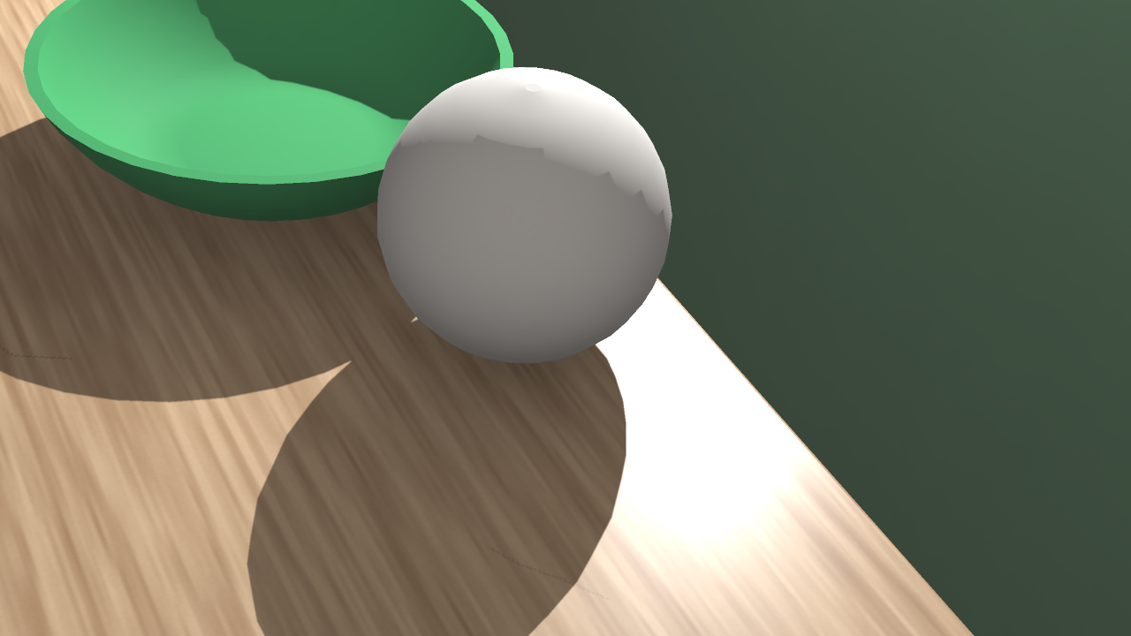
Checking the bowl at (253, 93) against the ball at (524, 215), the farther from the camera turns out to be the bowl.
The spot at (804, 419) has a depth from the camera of 0.870 m.
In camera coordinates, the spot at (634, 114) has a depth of 0.963 m.
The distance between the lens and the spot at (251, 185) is 0.323 m.
